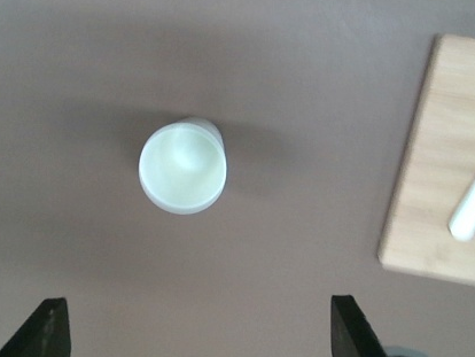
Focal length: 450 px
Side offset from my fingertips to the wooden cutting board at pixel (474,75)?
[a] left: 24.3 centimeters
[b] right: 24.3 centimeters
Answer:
[b]
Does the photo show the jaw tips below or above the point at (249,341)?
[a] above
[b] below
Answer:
[a]
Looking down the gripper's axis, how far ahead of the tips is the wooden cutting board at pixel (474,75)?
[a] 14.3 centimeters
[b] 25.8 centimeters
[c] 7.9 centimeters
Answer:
[b]
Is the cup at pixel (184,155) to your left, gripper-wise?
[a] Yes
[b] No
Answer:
[a]
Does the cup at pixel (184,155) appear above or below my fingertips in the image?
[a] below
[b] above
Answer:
[b]
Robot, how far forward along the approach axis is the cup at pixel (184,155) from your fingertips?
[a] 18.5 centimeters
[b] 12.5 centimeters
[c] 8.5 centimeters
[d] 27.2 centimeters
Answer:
[d]
